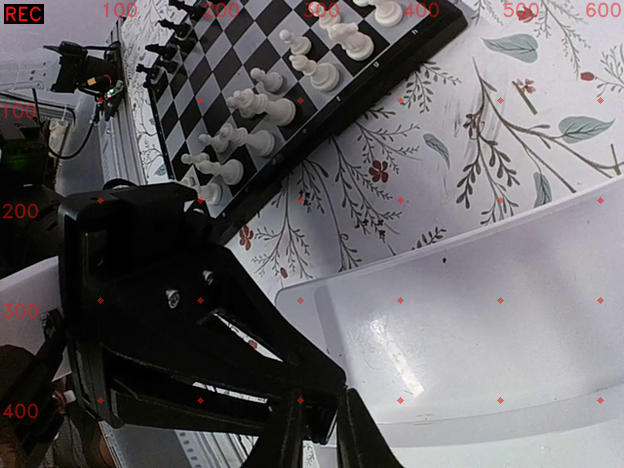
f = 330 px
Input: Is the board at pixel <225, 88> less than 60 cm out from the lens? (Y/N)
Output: Y.
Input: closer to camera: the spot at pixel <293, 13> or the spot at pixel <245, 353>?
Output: Should be the spot at pixel <245, 353>.
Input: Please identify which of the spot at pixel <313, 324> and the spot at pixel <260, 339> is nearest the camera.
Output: It's the spot at pixel <260, 339>.
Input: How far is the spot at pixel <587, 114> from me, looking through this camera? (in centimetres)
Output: 12.4 cm.
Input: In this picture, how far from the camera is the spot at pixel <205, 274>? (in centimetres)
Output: That's 12.4 cm.
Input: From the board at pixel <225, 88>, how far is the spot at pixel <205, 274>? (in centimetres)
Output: roughly 20.0 cm
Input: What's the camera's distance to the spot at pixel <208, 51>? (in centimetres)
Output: That's 28.6 cm.
